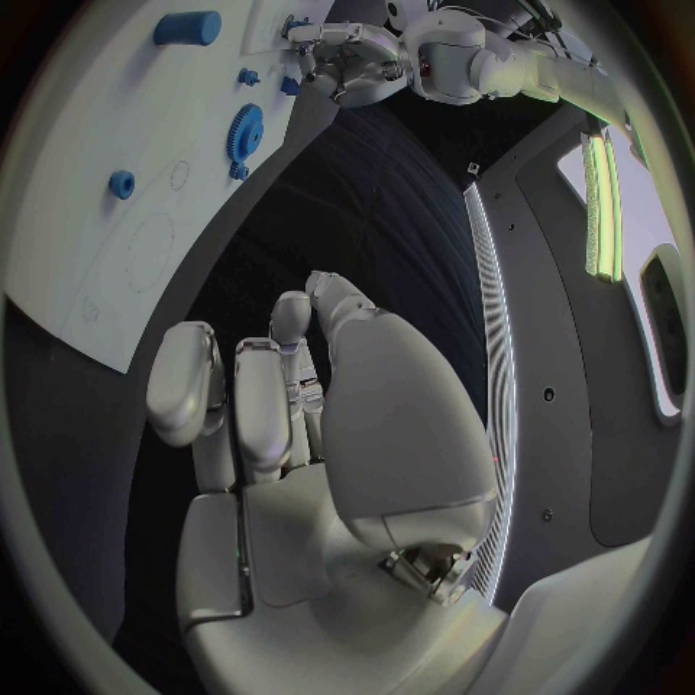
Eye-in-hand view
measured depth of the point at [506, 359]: 1.28 m
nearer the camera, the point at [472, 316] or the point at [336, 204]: The point at [336, 204]
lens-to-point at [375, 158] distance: 1.13 m
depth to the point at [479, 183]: 2.15 m
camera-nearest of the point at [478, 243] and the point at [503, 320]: The point at [503, 320]
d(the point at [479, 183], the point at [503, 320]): 2.10 m
